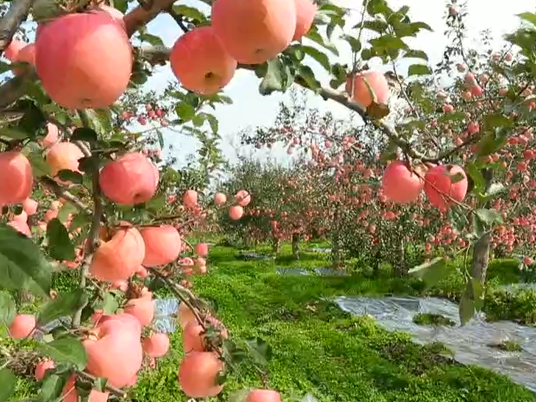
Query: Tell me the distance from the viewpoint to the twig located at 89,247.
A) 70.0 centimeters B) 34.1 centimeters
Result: A)
